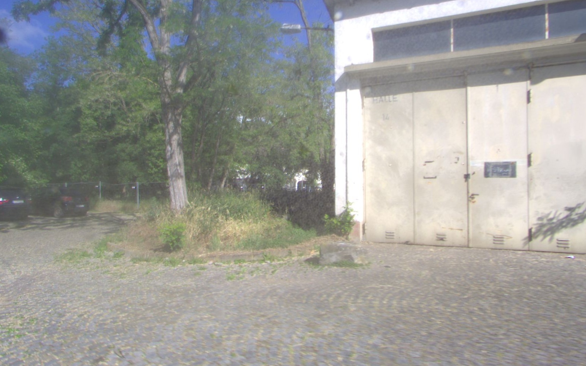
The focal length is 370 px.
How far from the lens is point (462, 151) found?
799cm

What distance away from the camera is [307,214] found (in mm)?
12023

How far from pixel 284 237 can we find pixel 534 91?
5.92m

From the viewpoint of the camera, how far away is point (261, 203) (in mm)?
11186

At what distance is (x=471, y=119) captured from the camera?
26.0 feet

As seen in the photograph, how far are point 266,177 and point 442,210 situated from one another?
34.2 metres

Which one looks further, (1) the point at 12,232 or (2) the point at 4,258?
(1) the point at 12,232

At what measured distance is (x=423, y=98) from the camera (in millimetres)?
8265

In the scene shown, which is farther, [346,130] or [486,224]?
[346,130]

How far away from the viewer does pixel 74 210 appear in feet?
63.9

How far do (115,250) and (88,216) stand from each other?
546 inches

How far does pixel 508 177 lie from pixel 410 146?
1982 millimetres

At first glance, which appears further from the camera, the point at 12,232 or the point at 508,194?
the point at 12,232

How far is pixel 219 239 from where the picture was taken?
799 cm

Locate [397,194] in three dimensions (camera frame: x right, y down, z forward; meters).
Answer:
(2.35, 0.25, 8.44)

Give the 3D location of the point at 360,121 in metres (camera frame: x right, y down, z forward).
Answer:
(1.56, -1.38, 8.66)

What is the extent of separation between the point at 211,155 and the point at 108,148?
51.9 ft

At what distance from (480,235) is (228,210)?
5818 mm

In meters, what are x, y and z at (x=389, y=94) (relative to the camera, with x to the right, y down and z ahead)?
(2.21, -1.96, 8.55)

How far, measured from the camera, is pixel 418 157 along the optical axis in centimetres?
830

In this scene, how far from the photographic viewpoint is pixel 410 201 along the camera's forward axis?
8.34 m
